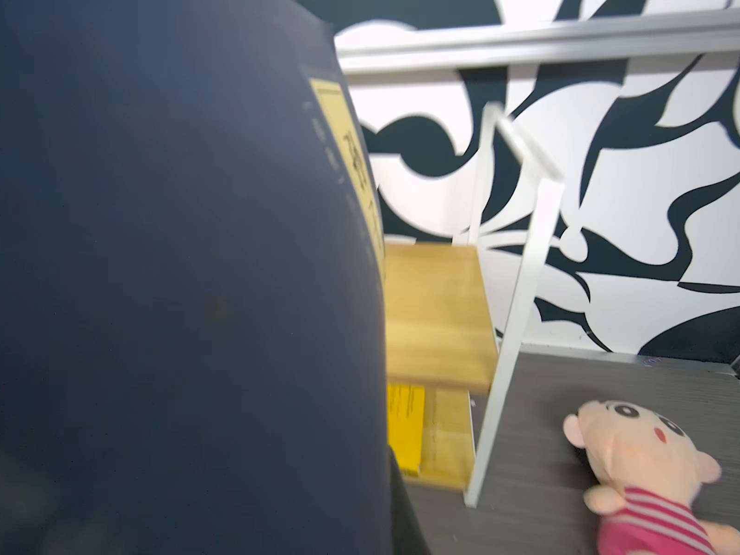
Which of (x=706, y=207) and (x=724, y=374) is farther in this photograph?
(x=724, y=374)

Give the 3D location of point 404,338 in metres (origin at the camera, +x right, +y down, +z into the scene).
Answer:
(0.031, 0.052, 0.281)

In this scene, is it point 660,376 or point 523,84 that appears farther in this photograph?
point 660,376

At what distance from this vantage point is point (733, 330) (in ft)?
1.58

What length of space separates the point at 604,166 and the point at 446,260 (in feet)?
0.79

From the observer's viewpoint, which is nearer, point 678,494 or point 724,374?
point 678,494

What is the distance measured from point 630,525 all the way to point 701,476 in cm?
10.3

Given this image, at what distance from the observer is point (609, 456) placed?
33.2 cm

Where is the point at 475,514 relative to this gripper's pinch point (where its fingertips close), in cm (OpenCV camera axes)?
(12.1, 20.2, 25.8)

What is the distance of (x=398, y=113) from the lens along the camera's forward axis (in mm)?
407

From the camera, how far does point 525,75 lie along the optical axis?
35.9cm

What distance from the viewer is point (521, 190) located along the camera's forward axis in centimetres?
43.4

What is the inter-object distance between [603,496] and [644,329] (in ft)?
1.03

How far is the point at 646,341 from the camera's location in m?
0.52

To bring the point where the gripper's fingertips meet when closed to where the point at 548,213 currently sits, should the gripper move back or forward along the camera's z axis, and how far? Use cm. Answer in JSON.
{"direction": "forward", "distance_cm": 6.2}

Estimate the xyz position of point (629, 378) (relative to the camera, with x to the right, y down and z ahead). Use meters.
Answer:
(0.402, 0.146, 0.480)

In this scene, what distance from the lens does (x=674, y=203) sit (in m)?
0.41

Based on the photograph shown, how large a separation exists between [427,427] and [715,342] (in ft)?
1.65

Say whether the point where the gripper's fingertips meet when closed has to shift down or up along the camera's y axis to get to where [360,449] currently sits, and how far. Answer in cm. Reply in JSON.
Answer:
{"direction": "up", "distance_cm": 1.6}

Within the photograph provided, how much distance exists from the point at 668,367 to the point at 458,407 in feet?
1.20

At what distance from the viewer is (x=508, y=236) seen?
0.47m

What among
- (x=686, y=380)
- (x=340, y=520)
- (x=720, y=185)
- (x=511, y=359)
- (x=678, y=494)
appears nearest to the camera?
(x=340, y=520)

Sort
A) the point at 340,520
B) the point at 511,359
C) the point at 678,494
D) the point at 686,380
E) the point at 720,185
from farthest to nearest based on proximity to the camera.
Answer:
1. the point at 686,380
2. the point at 720,185
3. the point at 678,494
4. the point at 511,359
5. the point at 340,520

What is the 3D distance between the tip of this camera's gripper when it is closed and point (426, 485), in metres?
0.34

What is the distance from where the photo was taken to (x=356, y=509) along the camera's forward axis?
0.07 m

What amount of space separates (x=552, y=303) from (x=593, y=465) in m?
0.24

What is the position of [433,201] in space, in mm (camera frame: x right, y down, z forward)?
(93, -105, 465)
